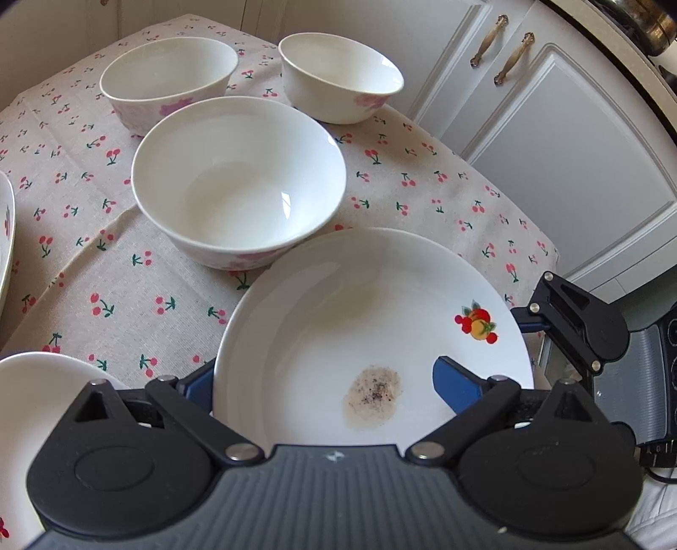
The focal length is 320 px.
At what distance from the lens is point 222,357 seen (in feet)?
0.41

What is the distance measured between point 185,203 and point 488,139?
645 millimetres

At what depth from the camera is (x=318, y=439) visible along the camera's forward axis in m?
0.15

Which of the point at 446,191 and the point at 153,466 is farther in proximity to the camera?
the point at 446,191

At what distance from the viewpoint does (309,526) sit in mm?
40

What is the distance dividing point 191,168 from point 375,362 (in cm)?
15.8

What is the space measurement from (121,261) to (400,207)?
0.20 m

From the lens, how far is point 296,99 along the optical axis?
0.23 meters

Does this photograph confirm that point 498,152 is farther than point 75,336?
Yes

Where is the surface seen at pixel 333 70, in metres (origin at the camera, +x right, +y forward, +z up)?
(-0.002, 0.261, 0.213)

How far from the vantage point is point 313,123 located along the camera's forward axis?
16.9 centimetres

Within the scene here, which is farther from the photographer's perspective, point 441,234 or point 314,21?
point 314,21

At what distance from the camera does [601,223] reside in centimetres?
52.5

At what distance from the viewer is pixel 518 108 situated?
1.593 ft

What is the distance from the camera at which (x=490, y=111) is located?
528mm

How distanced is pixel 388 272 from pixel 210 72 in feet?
0.74

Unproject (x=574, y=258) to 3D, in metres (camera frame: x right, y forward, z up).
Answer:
(0.608, 0.635, 0.068)

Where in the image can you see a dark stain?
(376, 395)
